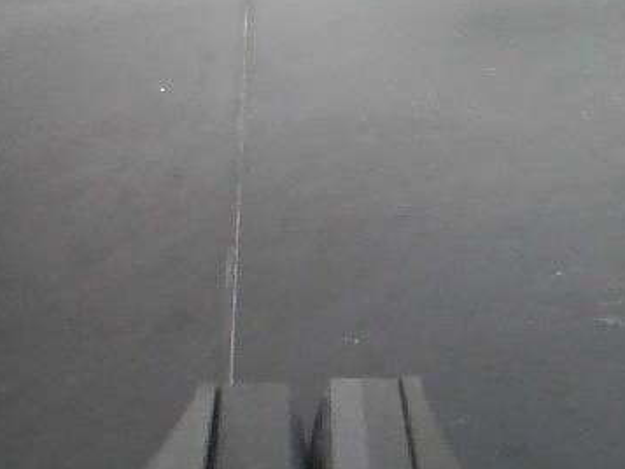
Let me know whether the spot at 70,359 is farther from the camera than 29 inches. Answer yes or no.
no

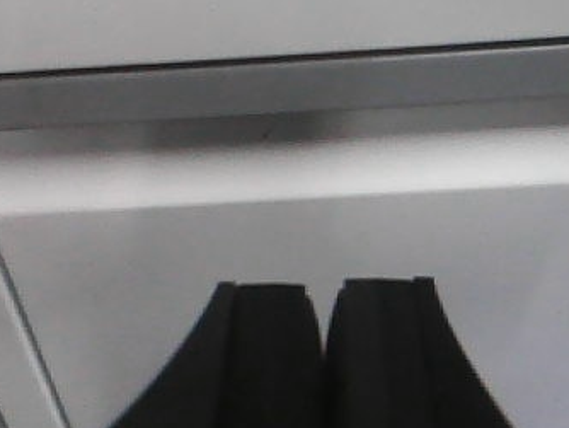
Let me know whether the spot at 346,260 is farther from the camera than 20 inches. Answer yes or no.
no

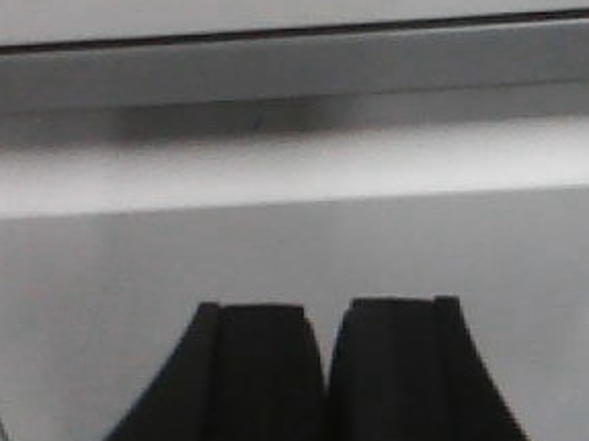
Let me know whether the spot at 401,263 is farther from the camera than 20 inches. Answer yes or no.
no

